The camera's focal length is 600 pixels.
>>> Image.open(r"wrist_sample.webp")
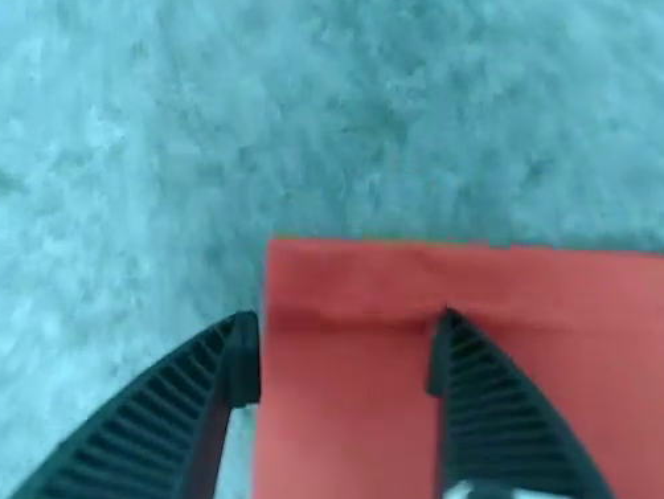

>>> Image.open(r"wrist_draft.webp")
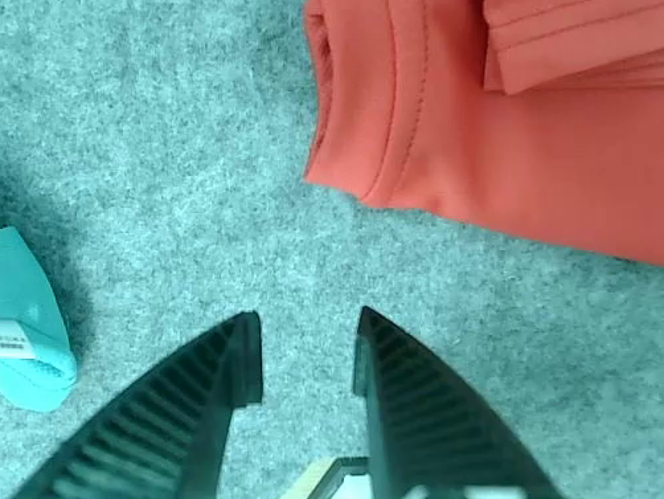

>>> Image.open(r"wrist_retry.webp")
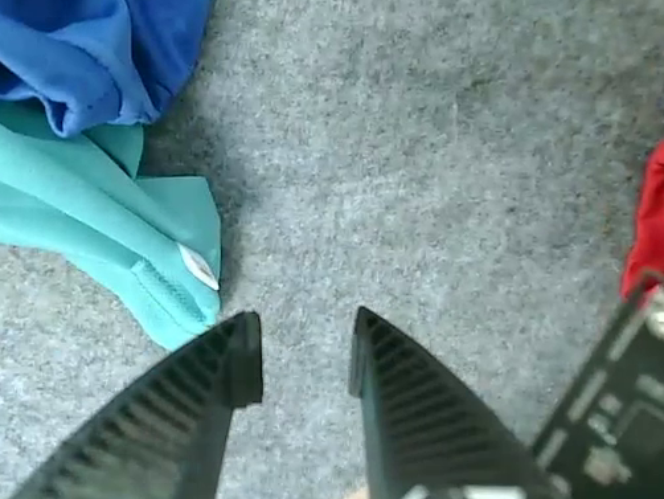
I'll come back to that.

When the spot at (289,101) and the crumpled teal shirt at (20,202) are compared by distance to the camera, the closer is the crumpled teal shirt at (20,202).
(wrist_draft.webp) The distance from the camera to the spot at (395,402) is 4.0 in.
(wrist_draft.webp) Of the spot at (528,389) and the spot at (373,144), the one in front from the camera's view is the spot at (373,144).
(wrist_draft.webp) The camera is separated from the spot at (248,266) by 7.6 in.
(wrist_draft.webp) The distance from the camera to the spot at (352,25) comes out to 5.6 in.
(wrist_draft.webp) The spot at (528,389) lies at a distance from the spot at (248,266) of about 4.4 in.
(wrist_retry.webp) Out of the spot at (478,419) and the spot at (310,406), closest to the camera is the spot at (478,419).
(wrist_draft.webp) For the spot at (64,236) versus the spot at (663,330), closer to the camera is the spot at (64,236).
